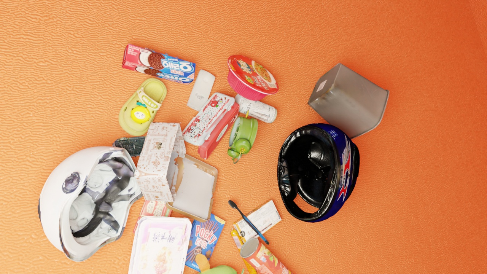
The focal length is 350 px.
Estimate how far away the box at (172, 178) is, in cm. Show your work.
Opposite edges: (177, 123), (178, 212)
Physical size ≈ 24.0 cm
Size in pixels = sqrt((178 - 177)^2 + (212 - 123)^2) = 89 px
Distance = focal length * physical size / size in pixels = 350 * 24.0 / 89 = 94.4 cm
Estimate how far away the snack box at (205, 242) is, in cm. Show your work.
Opposite edges: (212, 214), (190, 267)
Physical size ≈ 16.3 cm
Size in pixels = sqrt((212 - 190)^2 + (267 - 214)^2) = 57 px
Distance = focal length * physical size / size in pixels = 350 * 16.3 / 57 = 100.1 cm
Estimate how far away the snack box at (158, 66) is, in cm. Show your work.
Opposite edges: (123, 55), (194, 74)
Physical size ≈ 21.7 cm
Size in pixels = sqrt((194 - 123)^2 + (74 - 55)^2) = 73 px
Distance = focal length * physical size / size in pixels = 350 * 21.7 / 73 = 104.0 cm
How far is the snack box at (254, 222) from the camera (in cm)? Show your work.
Opposite edges: (229, 200), (269, 243)
Physical size ≈ 18.3 cm
Size in pixels = sqrt((269 - 229)^2 + (243 - 200)^2) = 59 px
Distance = focal length * physical size / size in pixels = 350 * 18.3 / 59 = 108.6 cm
